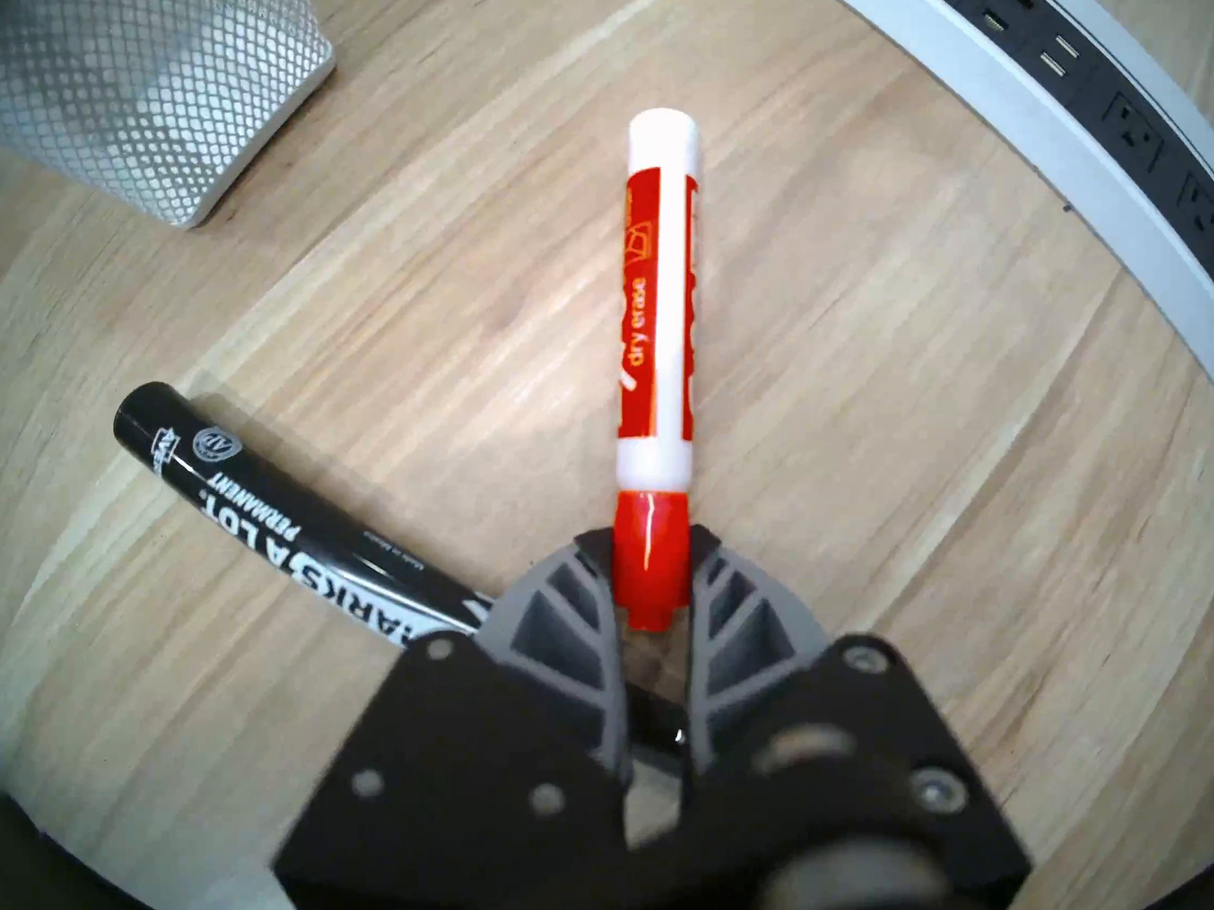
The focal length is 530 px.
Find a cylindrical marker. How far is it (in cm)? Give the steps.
Pixel: (657, 325)
Edges: (649, 632), (662, 109)
Size in pixels = sqrt((662 - 649)^2 + (632 - 109)^2) = 523 px
Actual size: about 11.7 cm
Depth = focal length * actual size / size in pixels = 530 * 11.7 / 523 = 11.9 cm
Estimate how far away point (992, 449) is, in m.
0.134
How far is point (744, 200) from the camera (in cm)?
14.1
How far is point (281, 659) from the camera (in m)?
0.114
